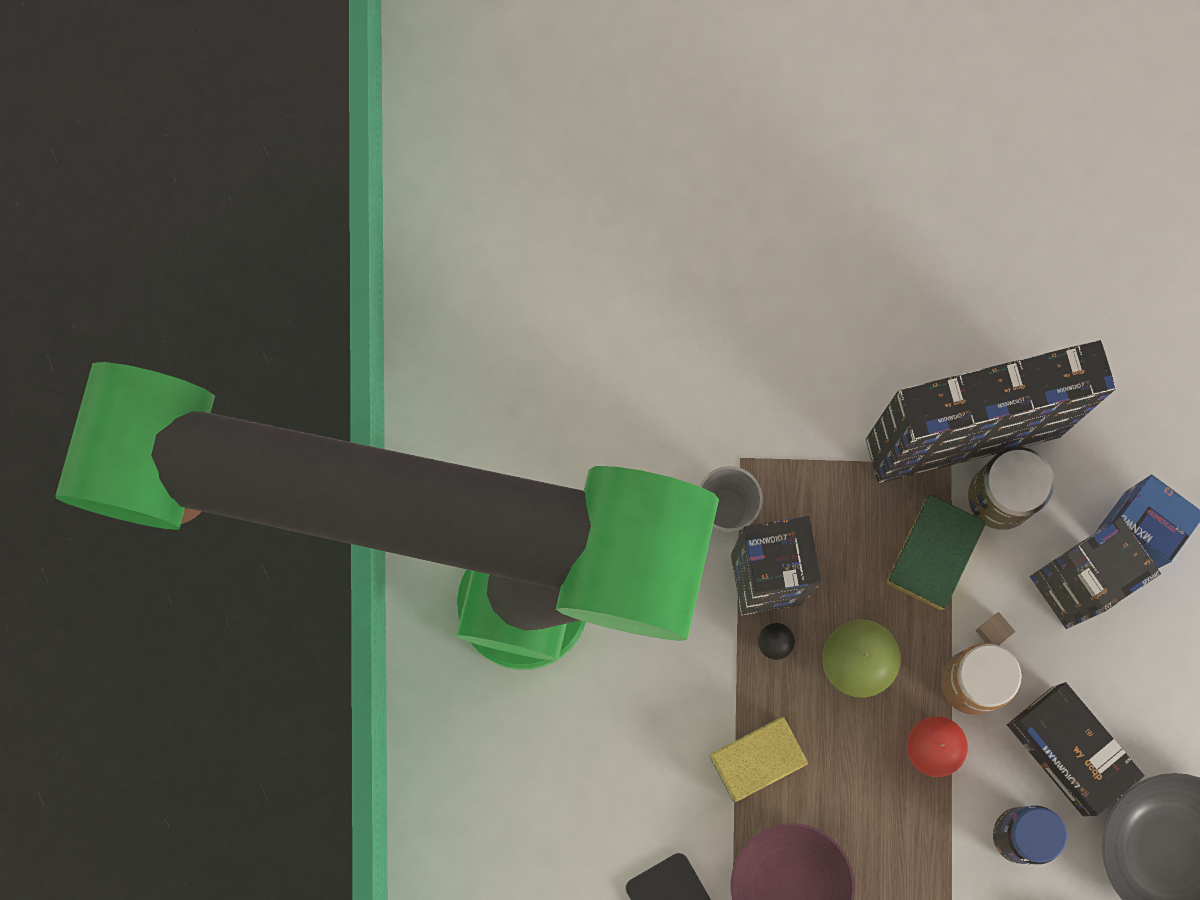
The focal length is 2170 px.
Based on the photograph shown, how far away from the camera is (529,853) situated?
231.9 centimetres

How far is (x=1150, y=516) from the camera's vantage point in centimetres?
226.6

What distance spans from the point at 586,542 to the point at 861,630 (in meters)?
0.653

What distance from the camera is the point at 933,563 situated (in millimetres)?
2346

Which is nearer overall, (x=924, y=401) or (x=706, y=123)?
(x=924, y=401)

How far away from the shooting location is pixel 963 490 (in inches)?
94.12

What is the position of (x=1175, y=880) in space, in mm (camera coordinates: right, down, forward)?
(614, 459, 2312)

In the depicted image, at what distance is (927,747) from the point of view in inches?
89.85

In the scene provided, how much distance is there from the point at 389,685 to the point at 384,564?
131mm

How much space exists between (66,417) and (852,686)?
1564mm

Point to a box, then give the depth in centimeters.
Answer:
(1156, 518), 226.6 centimeters

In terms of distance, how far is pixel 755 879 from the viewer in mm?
2307

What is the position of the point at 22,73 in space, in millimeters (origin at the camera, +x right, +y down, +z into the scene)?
(-924, -602, 3464)

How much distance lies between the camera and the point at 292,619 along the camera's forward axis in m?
3.309

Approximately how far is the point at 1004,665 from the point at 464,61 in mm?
911

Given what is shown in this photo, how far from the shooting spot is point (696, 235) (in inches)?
96.13

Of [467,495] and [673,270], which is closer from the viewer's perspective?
[467,495]

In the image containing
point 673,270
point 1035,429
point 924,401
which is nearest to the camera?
point 924,401
